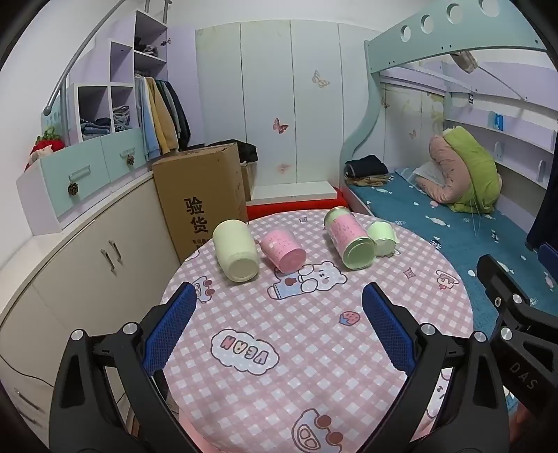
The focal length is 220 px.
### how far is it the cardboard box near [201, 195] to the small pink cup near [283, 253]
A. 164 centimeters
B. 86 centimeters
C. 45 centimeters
B

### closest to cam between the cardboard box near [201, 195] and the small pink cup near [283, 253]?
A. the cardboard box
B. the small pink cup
B

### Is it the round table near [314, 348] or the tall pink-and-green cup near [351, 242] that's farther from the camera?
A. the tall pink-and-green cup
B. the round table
A

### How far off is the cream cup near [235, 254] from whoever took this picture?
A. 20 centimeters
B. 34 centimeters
B

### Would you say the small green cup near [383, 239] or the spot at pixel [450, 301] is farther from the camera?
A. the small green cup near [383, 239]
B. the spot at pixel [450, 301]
A

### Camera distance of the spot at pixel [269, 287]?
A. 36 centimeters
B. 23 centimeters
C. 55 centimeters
A

